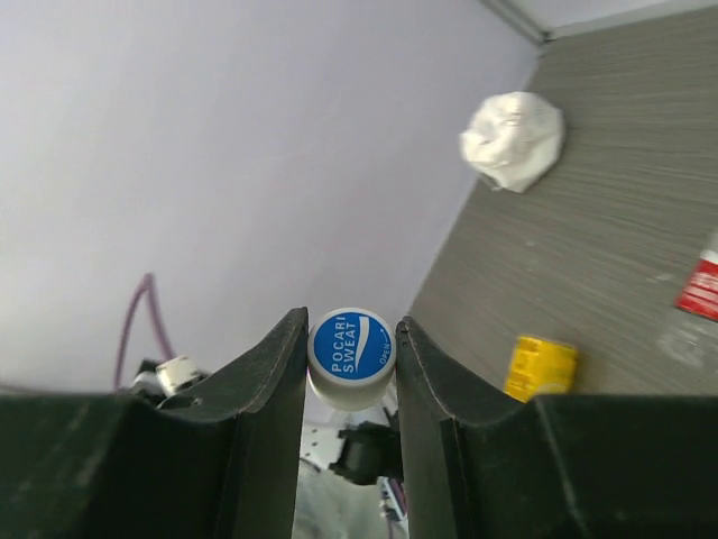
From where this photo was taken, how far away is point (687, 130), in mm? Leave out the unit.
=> 505
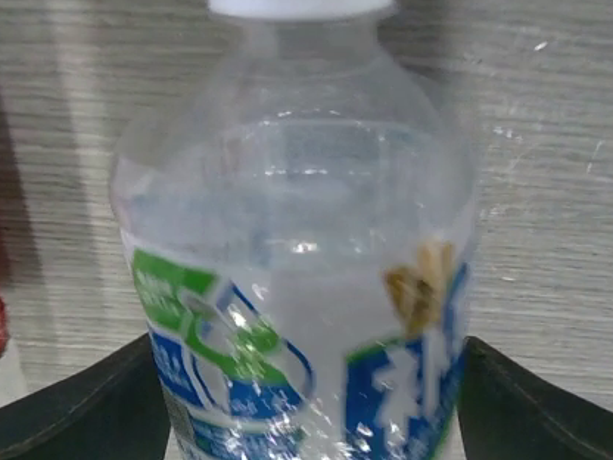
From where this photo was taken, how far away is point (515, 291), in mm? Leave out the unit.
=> 170
